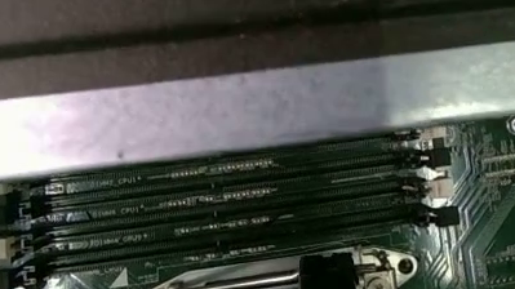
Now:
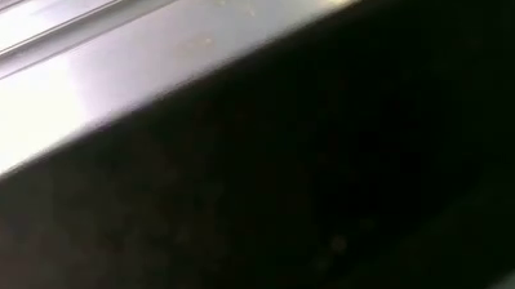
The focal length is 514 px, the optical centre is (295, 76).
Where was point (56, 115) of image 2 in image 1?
hidden
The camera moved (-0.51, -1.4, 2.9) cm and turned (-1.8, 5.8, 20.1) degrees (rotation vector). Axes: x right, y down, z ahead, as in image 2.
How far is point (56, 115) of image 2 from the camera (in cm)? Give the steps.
Match in image 1: hidden, so can't triangulate
Depth ~ 18.0 cm
